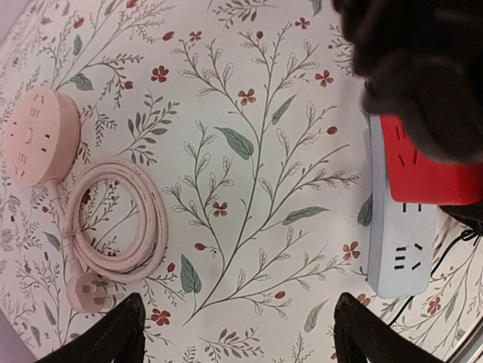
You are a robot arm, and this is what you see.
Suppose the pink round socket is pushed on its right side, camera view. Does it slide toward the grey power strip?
no
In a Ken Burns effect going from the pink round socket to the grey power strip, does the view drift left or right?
right
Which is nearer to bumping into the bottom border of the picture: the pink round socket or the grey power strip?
the grey power strip
